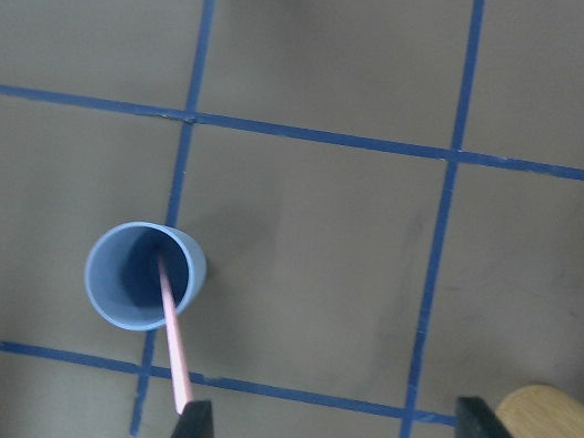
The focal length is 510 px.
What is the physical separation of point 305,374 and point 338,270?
10.1cm

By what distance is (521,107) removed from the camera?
18.08 inches

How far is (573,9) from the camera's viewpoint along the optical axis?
45.8 centimetres

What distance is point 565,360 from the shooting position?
17.95 inches

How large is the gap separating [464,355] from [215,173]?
11.06 inches

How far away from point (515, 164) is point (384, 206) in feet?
0.403

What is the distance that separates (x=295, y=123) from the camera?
470 mm

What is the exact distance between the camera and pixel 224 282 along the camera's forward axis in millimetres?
473

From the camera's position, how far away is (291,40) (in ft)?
1.543

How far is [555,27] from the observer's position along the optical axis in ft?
1.504

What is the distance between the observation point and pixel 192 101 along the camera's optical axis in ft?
1.559

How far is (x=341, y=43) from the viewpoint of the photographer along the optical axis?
468 millimetres

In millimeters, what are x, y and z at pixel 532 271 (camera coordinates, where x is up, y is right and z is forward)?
(-47, 216, 458)

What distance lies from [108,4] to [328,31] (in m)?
0.204

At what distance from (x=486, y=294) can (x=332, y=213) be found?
157 millimetres

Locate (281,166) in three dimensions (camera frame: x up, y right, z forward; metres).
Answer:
(0.048, -0.010, 0.470)

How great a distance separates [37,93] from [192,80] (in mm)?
147

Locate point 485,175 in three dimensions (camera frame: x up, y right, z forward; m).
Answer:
(0.039, 0.174, 0.461)
